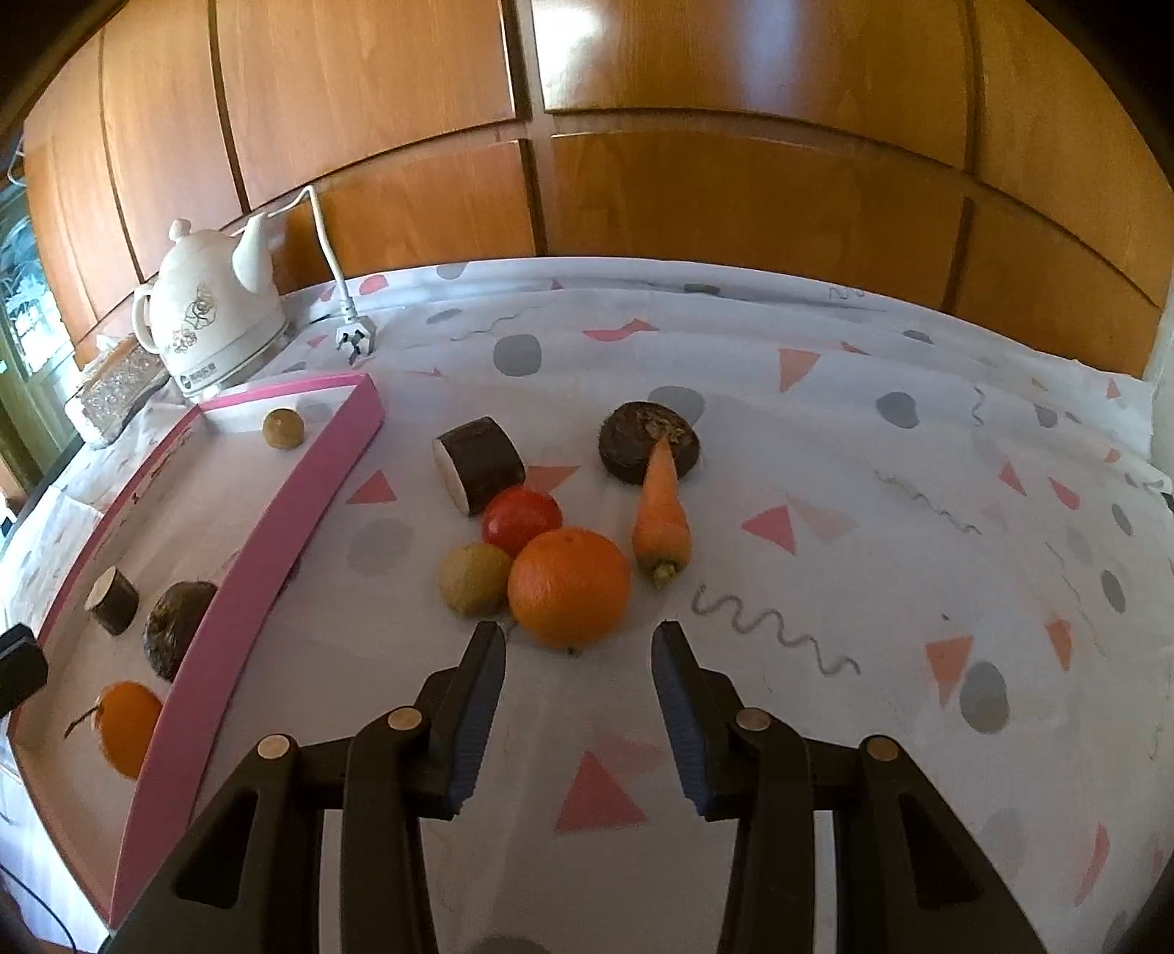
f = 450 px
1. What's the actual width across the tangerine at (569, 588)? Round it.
roughly 4 cm
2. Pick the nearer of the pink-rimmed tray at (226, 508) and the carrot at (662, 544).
the carrot
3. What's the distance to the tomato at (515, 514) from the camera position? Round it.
roughly 16 cm
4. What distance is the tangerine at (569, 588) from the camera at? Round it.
roughly 13 cm
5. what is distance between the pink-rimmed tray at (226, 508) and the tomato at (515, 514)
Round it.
roughly 18 cm
